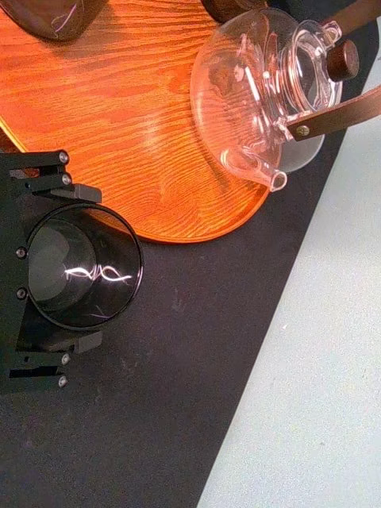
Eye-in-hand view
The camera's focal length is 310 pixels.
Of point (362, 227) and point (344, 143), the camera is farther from point (344, 143).
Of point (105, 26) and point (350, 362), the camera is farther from point (350, 362).
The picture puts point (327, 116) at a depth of 215 millimetres.
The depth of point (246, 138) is 256 millimetres.
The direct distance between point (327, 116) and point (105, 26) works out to 177 millimetres.
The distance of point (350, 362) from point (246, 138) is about 227 millimetres.
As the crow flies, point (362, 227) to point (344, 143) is 213 millimetres.
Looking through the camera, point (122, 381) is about 241 millimetres away.
